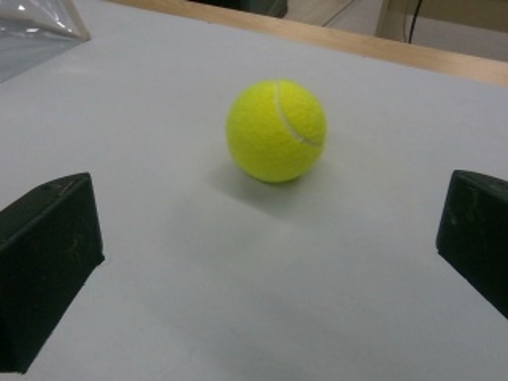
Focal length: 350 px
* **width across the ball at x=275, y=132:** 0.06 m
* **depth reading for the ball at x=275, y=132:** 0.20 m
